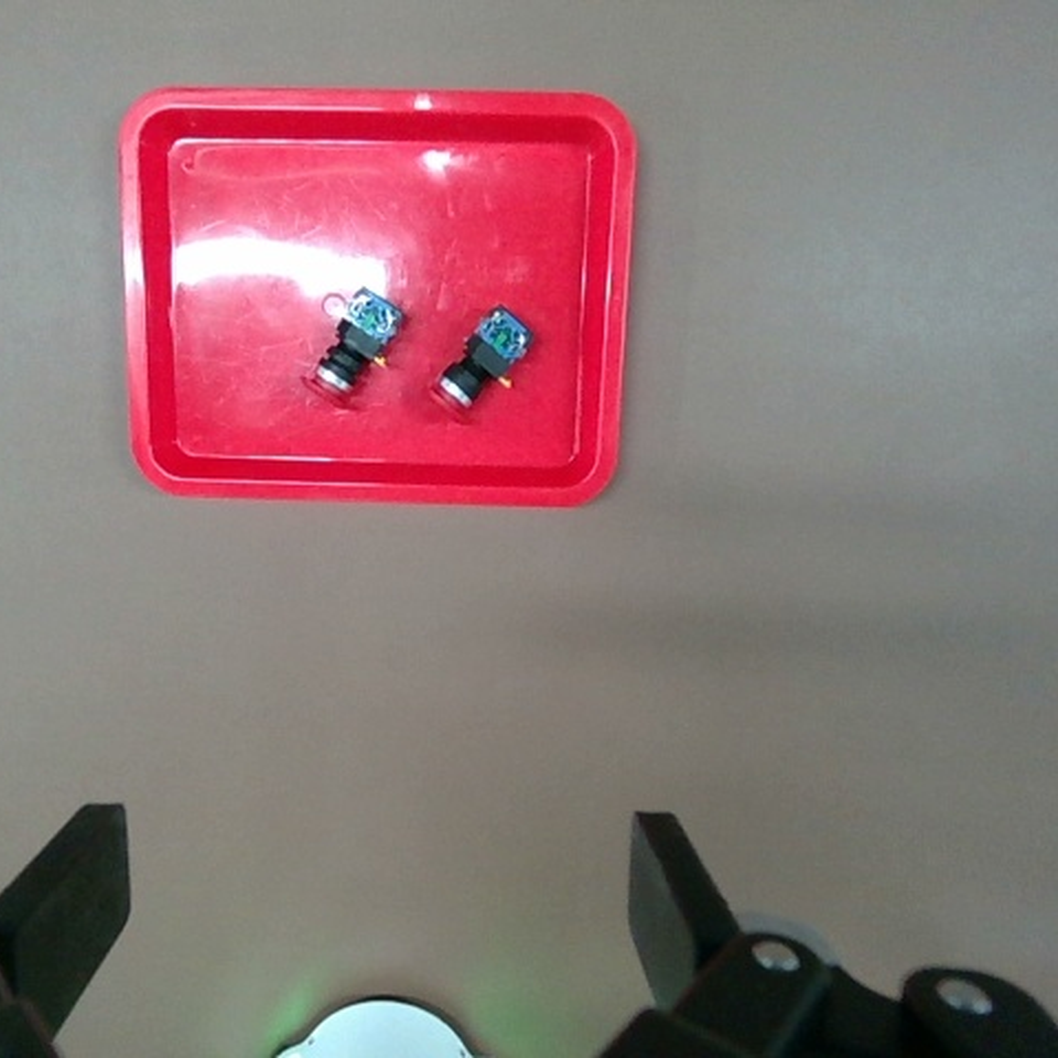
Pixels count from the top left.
Q1. need width of the red tray
[inches] Just the number.
A1. 13.0

